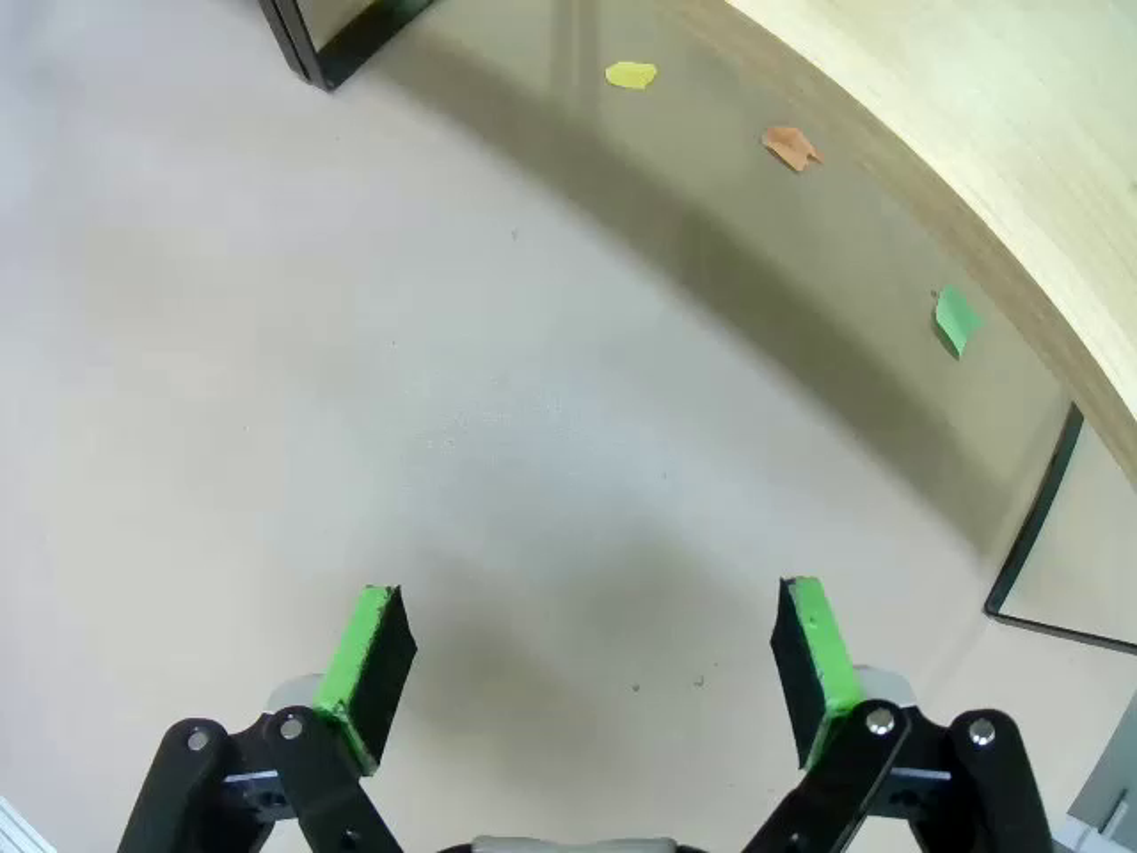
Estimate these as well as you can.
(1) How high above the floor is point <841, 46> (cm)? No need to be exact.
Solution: It's 16 cm up.
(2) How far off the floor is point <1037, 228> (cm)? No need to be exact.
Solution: Its height is 16 cm.
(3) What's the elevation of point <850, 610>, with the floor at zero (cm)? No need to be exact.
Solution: Its height is 0 cm.
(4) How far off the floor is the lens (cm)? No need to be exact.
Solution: It's 24 cm up.
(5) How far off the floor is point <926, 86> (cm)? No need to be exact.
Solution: Its height is 16 cm.
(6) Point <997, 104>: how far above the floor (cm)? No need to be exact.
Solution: It's 16 cm up.
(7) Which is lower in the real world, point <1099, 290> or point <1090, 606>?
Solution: It's point <1090, 606>.
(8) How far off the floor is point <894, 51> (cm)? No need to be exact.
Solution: It's 16 cm up.
